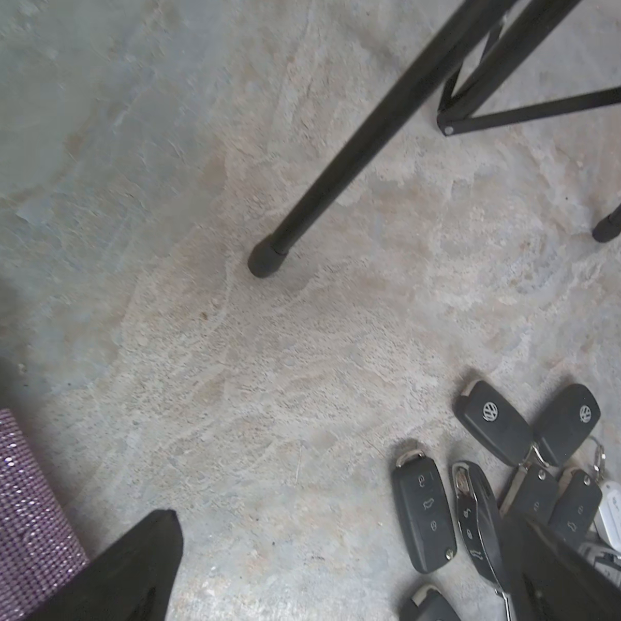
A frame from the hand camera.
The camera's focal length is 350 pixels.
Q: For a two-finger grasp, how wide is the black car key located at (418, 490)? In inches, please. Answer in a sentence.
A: The width across the black car key located at (418, 490) works out to 1.3 in.
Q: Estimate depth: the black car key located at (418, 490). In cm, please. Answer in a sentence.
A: Looking through the camera, the black car key located at (418, 490) is about 22.2 cm away.
